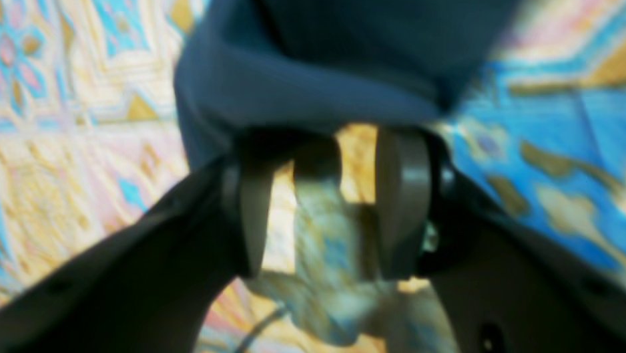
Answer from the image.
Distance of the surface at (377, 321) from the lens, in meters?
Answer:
~0.125 m.
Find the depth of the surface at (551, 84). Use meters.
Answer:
~0.089 m.
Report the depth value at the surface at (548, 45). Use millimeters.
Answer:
~88 mm.
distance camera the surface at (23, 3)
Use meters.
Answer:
~0.188 m.
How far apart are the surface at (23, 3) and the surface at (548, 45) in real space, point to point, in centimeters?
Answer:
~23.4 cm.
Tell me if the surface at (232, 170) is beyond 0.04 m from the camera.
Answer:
Yes.
